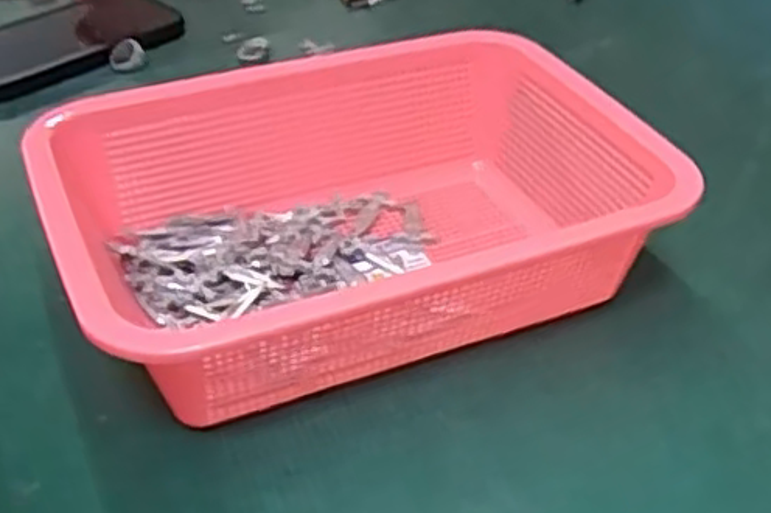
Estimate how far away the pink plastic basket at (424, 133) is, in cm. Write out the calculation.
Edge pixels: (82, 334), (682, 150)
True span ≈ 29.8 cm
Apparent span = sqrt((682 - 82)^2 + (334 - 150)^2) = 628 px
Focal length ≈ 950 px
Distance from the camera = focal length * true span / apparent span = 950 * 29.8 / 628 = 45.1 cm
